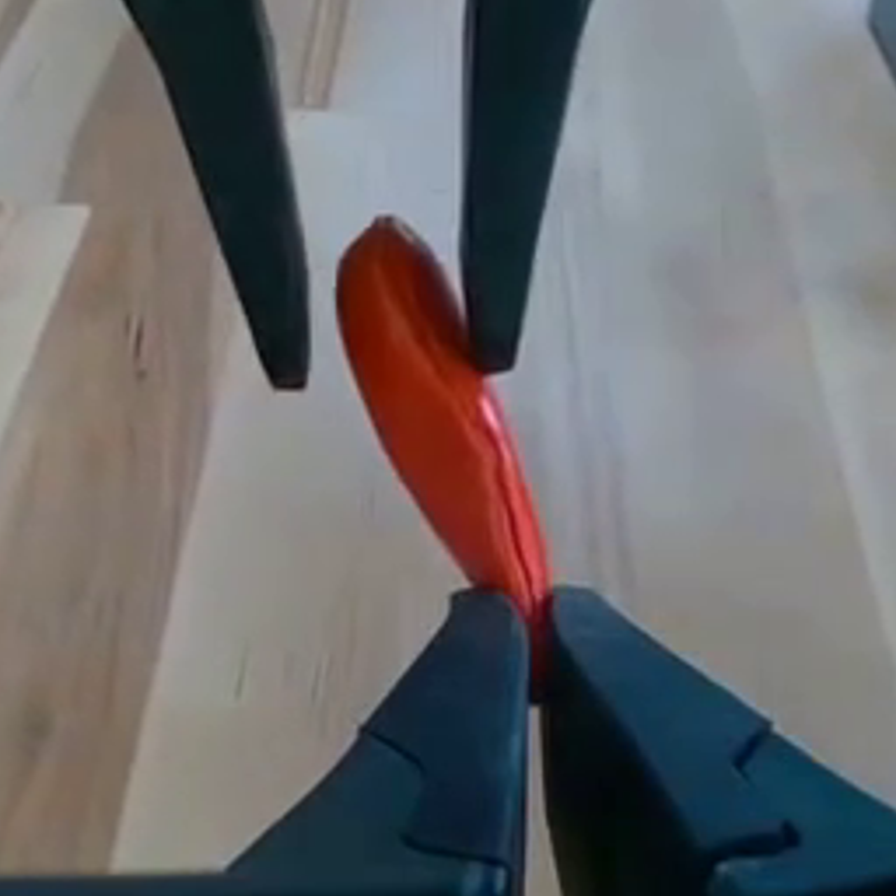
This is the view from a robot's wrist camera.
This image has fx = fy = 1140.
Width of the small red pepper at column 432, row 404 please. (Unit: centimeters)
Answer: ~1.2 cm
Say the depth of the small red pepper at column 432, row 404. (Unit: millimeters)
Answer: ~118 mm
